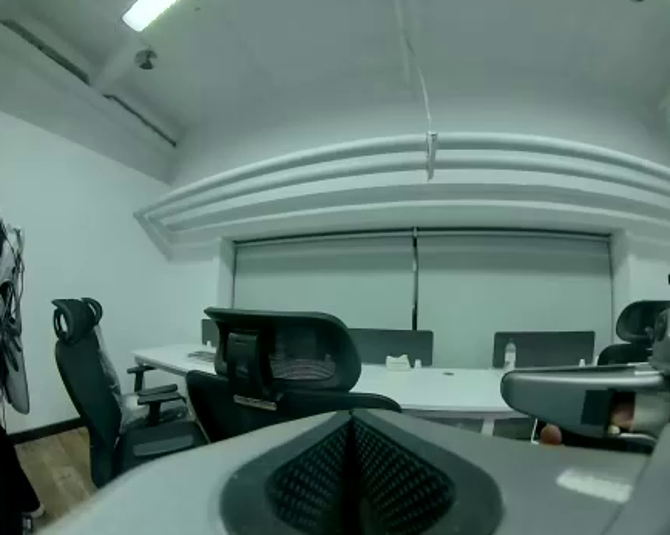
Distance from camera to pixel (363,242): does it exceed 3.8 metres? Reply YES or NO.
NO.
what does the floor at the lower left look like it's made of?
it looks like wood or a wood-style laminate.
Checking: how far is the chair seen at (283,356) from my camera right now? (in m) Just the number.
0.38
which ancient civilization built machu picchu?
the inca
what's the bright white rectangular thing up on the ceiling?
a ceiling light
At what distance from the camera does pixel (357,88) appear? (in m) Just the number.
1.89
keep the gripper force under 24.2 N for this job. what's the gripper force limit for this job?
24.2 N
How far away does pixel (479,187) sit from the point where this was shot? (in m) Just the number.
1.40
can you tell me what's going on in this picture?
it's a wide-angle view of an office with black swivel chairs, white desks with dark dividers, covered windows and pipes running along the wall above them.
